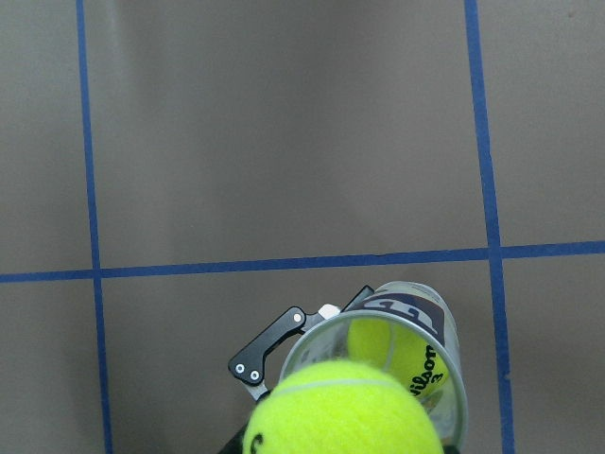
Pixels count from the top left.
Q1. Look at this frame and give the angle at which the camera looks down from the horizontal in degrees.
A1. 74

